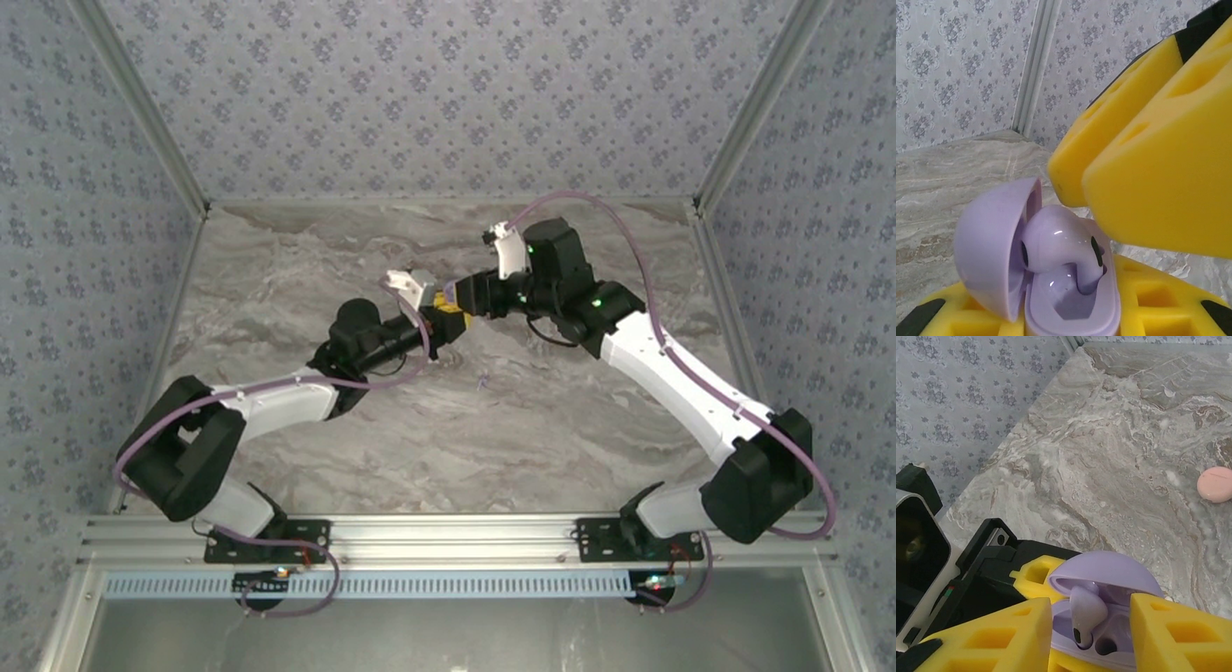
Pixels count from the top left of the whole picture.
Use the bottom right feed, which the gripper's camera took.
Operator: Length of the earbud at pixel (1086, 609) (longest side)?
Robot: 2.3 centimetres
Operator: Edge to edge, how wide is the earbud at pixel (1086, 609)?
Robot: 1.4 centimetres
